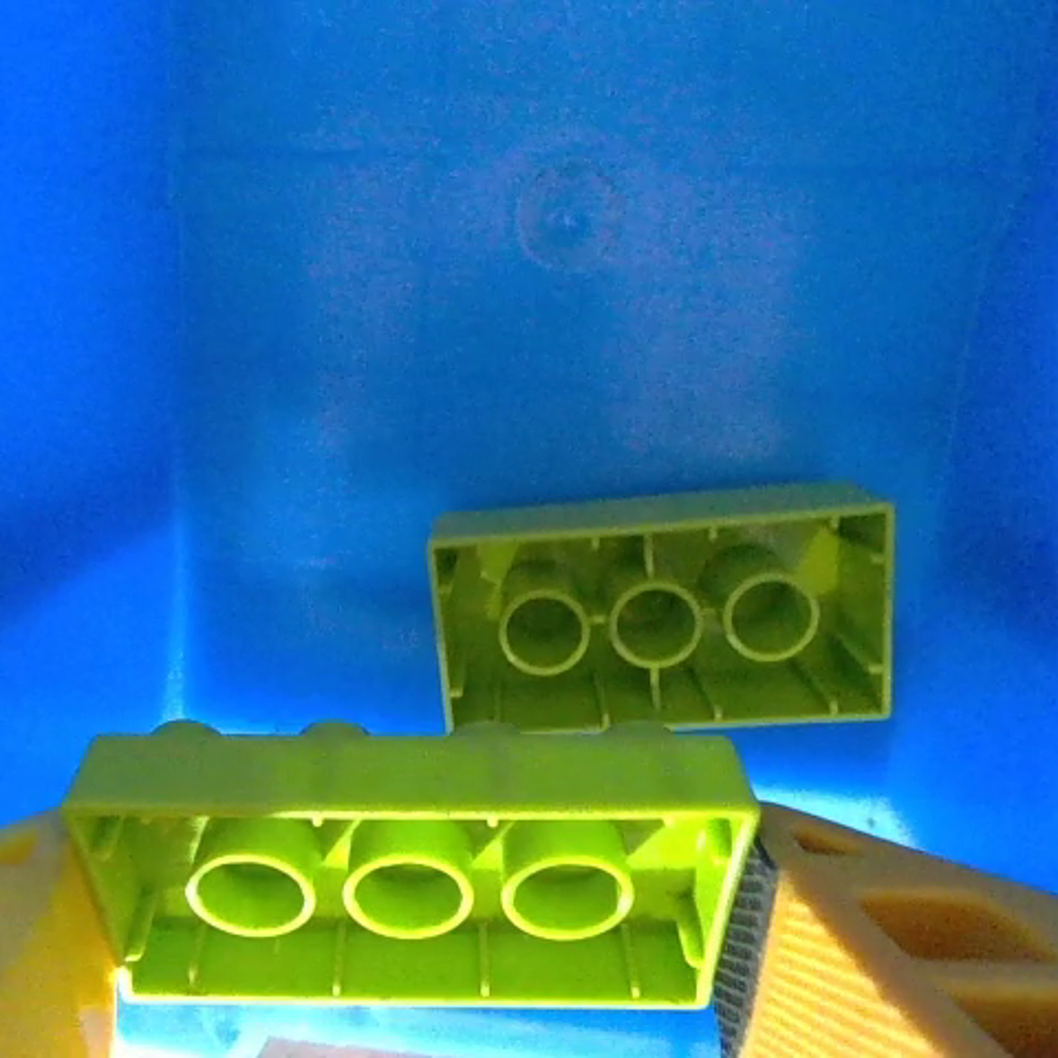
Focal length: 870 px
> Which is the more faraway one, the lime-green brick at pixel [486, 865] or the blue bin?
the blue bin
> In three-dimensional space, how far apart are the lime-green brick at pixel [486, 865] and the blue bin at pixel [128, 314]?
4 inches
